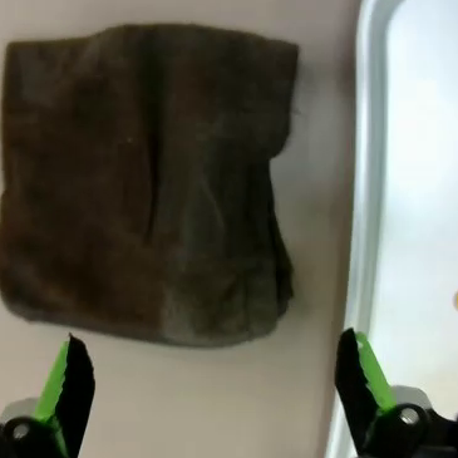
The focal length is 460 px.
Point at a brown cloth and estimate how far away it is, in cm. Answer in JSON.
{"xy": [143, 132], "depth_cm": 21.3}
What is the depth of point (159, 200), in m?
0.218
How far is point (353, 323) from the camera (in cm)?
20.0
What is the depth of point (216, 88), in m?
0.202
